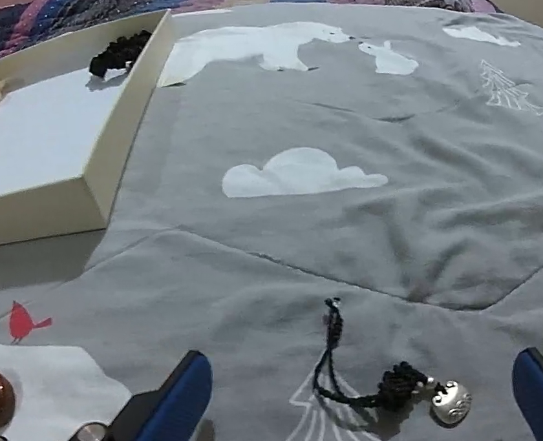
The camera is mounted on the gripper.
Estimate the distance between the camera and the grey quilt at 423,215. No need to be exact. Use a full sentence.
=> The camera sees the grey quilt at 423,215 at a depth of 17 centimeters.
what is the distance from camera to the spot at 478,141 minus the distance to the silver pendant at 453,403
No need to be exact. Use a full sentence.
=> Along the viewing axis, the spot at 478,141 lies beyond the silver pendant at 453,403 by 9 centimeters.
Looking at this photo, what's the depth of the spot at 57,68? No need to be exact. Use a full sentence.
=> Judging by eye, the spot at 57,68 is 34 centimeters from the camera.
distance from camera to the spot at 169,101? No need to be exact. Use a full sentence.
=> The depth of the spot at 169,101 is 27 centimeters.
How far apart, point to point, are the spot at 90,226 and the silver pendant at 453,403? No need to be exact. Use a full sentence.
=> The Euclidean distance from the spot at 90,226 to the silver pendant at 453,403 measures 18 centimeters.
